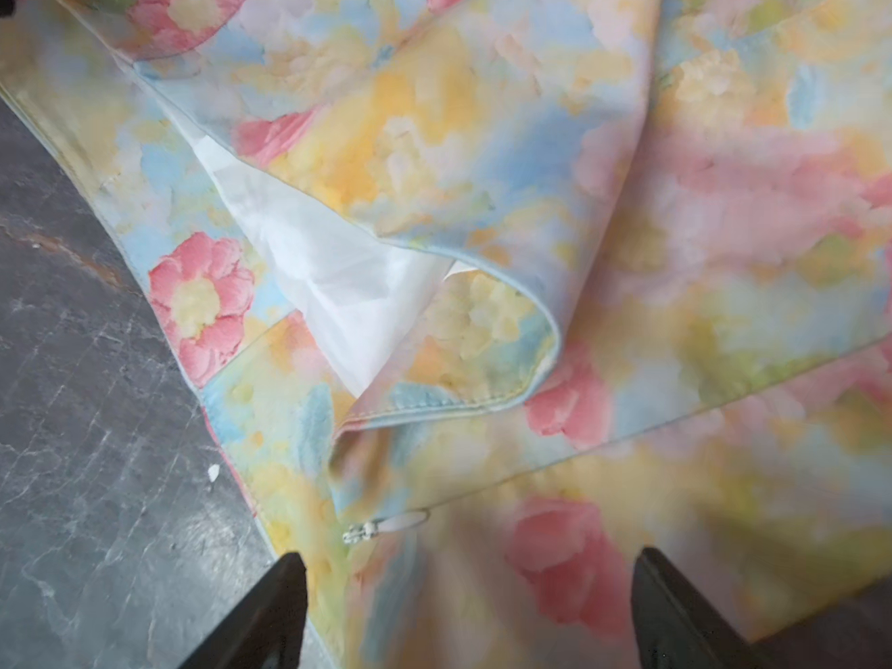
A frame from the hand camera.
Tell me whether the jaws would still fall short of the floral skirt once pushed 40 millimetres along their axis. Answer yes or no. Yes.
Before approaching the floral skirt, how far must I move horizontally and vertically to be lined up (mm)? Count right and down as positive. (54, -22)
